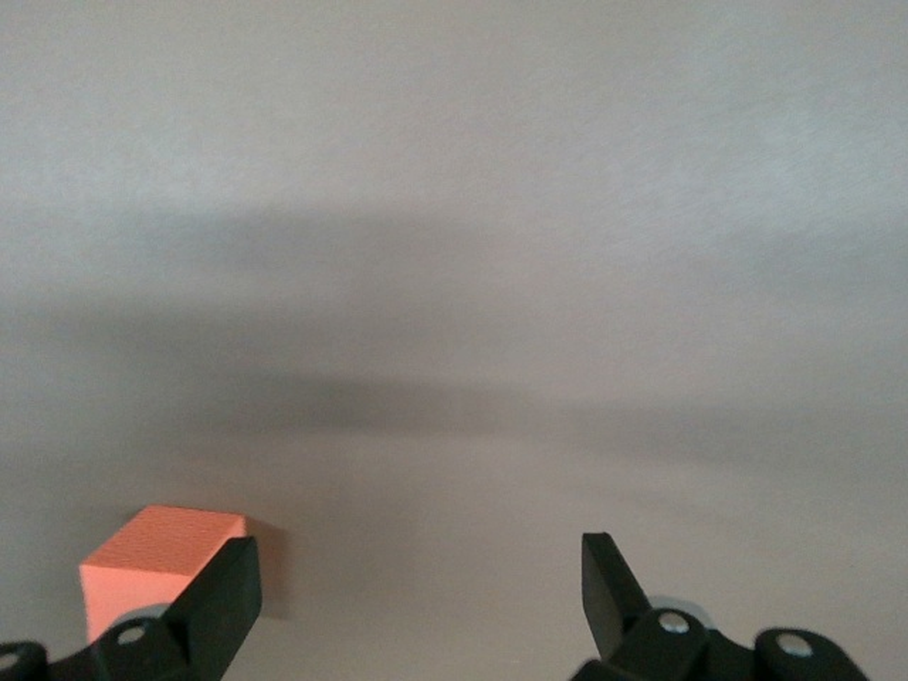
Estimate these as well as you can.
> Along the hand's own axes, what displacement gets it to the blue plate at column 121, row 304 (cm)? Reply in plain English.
I don't see the blue plate anywhere in the frame.
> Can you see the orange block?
Yep
